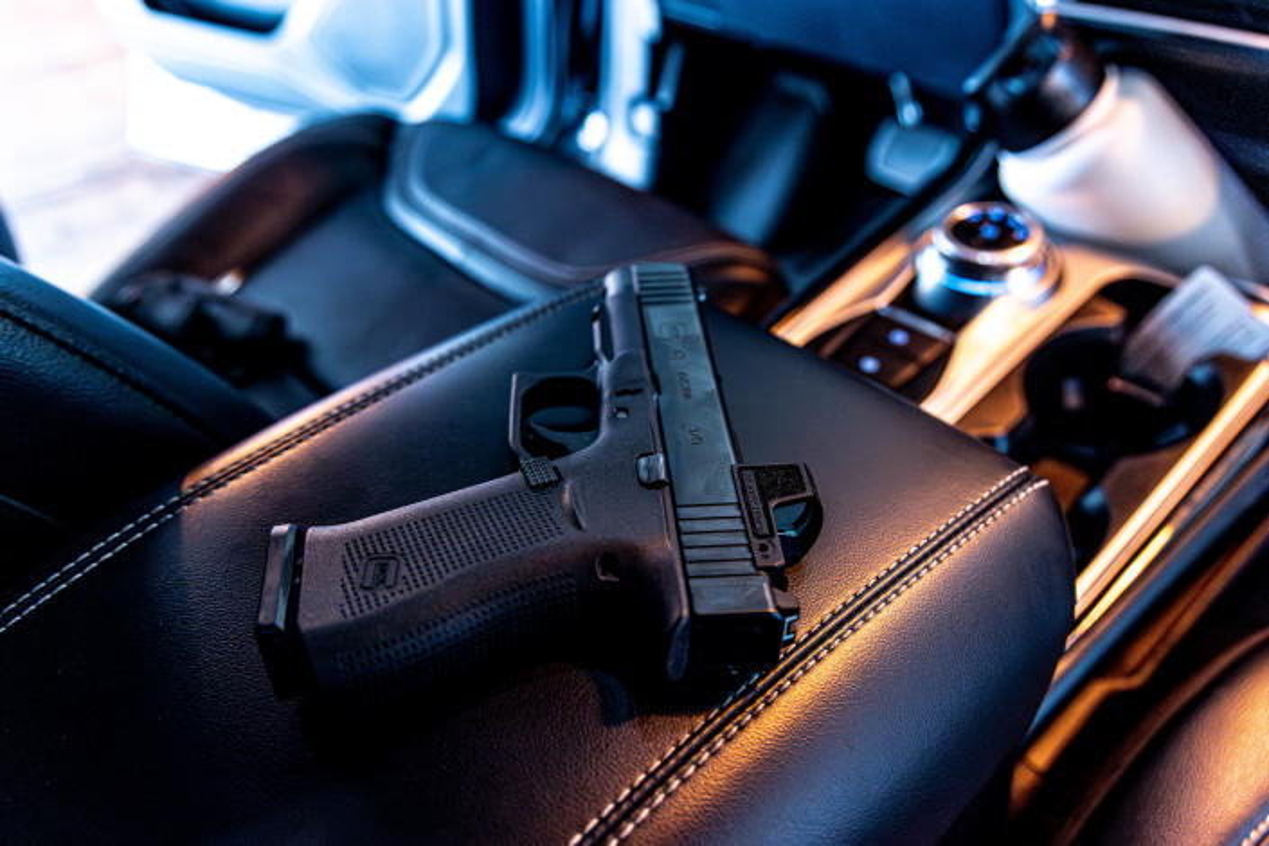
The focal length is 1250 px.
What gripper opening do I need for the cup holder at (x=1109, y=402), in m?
It's about 0.083 m across.
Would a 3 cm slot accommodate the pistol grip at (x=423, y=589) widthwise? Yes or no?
no
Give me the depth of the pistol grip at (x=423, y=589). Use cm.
Maybe 33.5 cm.
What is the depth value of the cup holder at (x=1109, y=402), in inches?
The camera is 21.9 in from the cup holder at (x=1109, y=402).
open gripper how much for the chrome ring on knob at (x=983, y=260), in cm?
My estimate is 5.9 cm.
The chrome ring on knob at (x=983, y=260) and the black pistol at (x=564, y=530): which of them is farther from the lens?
Looks like the chrome ring on knob.
